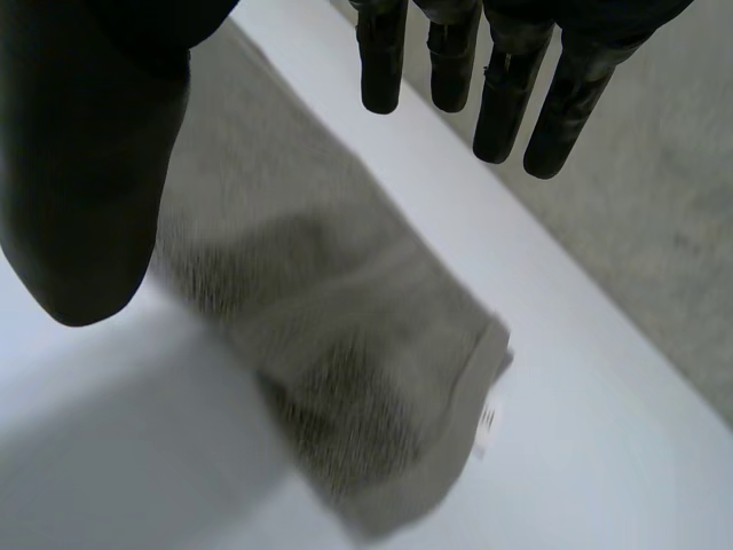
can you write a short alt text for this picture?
black robot fingers hover over a grey towel on a white table.
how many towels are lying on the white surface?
just one
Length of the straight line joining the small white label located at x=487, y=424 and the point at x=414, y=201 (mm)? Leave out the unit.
211
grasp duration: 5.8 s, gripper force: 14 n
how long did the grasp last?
the grasp lasted 5.8 s.
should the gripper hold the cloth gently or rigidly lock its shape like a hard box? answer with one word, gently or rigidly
gently
